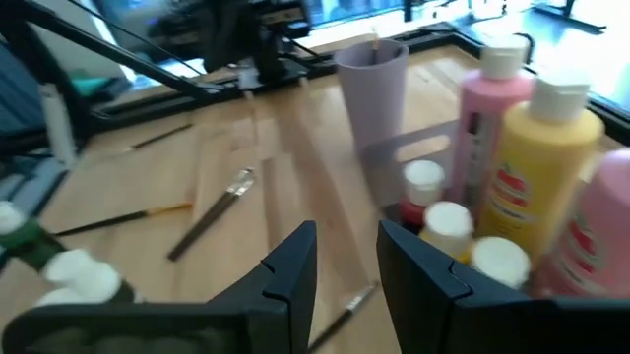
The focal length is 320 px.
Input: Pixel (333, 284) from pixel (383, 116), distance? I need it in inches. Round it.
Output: Straight line: 7 inches.
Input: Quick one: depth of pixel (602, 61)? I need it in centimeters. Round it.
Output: 205 centimeters from the camera.
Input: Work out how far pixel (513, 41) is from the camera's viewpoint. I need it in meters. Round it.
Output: Looks like 0.21 meters.
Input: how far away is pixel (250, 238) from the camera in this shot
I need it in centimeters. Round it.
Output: I'd estimate 34 centimeters.
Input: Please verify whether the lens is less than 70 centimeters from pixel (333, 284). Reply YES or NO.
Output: YES.
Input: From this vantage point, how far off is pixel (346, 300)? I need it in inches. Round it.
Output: Somewhere near 11 inches.
